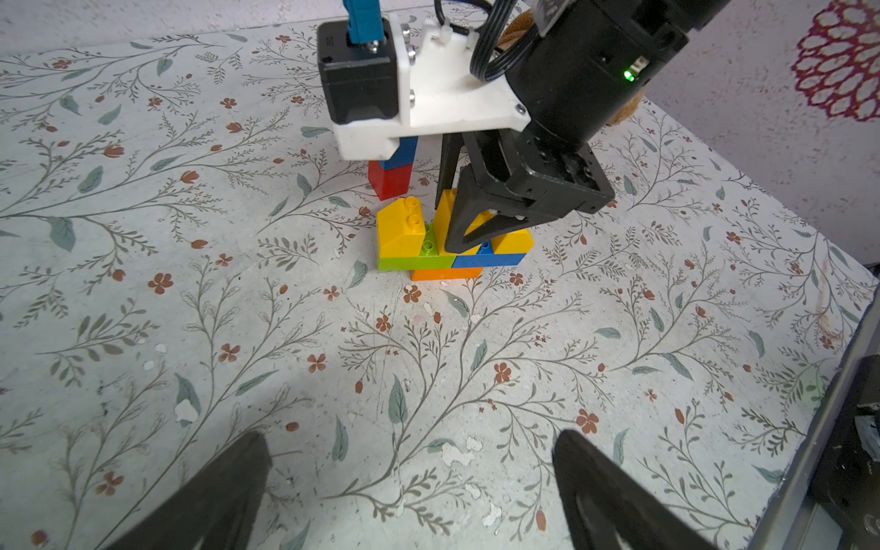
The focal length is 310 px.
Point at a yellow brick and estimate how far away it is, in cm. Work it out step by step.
Position in the image: (398, 218)
Edges: (378, 228), (425, 226)
Size in pixels = √((425 − 378)² + (228 − 226)²) = 47 px
Real size ≈ 3.6 cm
Distance from the camera = focal length × real size ÷ size in pixels = 310 × 3.6 ÷ 47 = 23.7 cm
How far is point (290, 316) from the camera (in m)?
0.239
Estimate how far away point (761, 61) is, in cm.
44.3
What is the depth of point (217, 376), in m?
0.213
